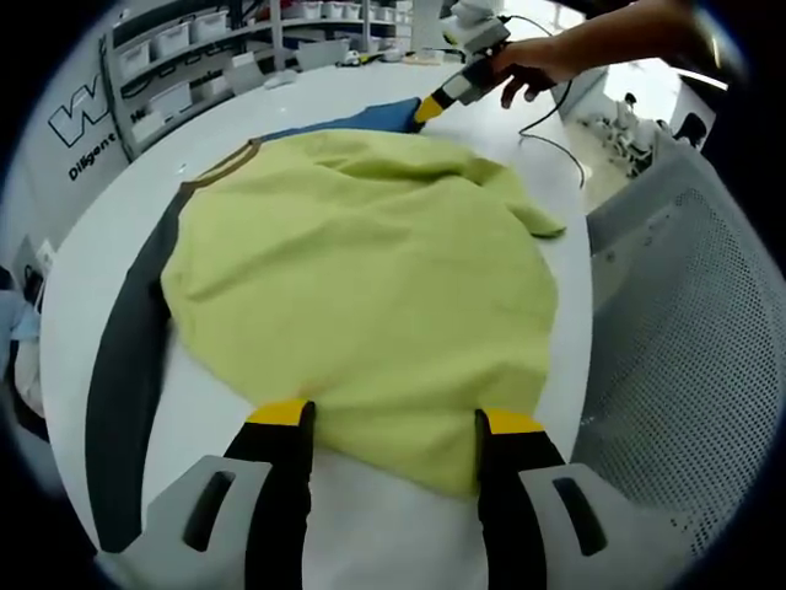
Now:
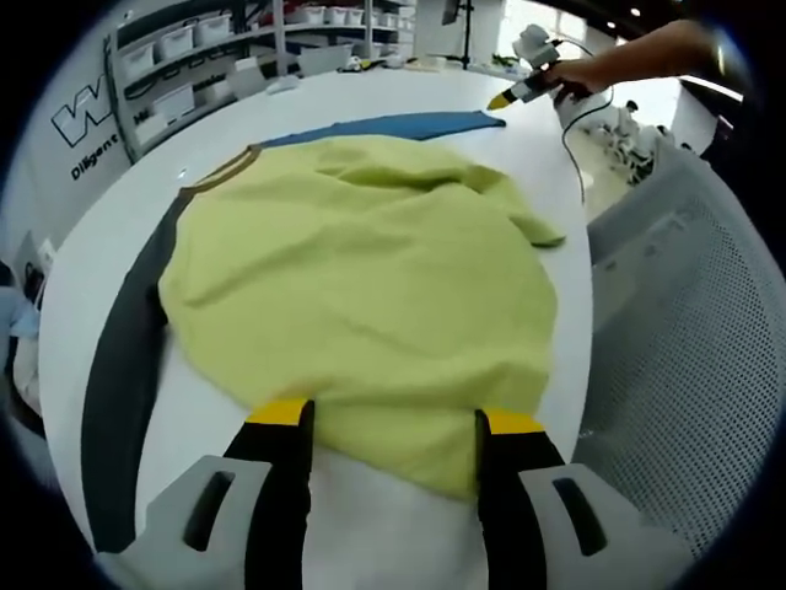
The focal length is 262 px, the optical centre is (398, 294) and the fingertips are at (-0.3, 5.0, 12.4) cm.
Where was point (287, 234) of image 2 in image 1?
[290, 226]
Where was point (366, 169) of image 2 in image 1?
[367, 161]
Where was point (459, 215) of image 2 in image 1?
[460, 208]
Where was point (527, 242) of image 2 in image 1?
[527, 233]
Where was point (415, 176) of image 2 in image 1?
[416, 168]
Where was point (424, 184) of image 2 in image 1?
[425, 177]
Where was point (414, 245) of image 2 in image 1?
[414, 238]
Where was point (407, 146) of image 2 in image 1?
[407, 139]
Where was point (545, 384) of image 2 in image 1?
[544, 382]
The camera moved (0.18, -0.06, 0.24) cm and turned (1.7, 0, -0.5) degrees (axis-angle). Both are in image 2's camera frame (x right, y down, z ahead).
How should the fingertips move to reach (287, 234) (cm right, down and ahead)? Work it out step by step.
Match in image 1: (290, 226)
Lens distortion: small
With the camera's turn undone = (290, 226) rotated by (-1.7, 0, 0.5) degrees = (291, 233)
Shift in x = 291 - 287 = 4 px, too small to triangulate
Depth by eye ~ 19.5 cm
Right of the camera ~ -9.0 cm
Down from the camera ~ -4.9 cm
Offset = (right, down, depth) - fingertips = (-9.0, -4.9, 19.5) - (-0.3, 5.0, 12.4) = (-8.7, -9.9, 7.1) cm
Between the fingers? no
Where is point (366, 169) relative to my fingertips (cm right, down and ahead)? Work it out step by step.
Match in image 1: (367, 161)
Lens distortion: small
With the camera's turn undone = (367, 161) rotated by (-1.7, 0, 0.5) degrees = (369, 170)
Shift in x = 369 - 366 = 3 px, too small to triangulate
Depth by eye ~ 23.1 cm
Right of the camera ~ -3.1 cm
Down from the camera ~ -12.2 cm
Offset = (right, down, depth) - fingertips = (-3.1, -12.2, 23.1) - (-0.3, 5.0, 12.4) = (-2.8, -17.2, 10.7) cm
Between the fingers? no
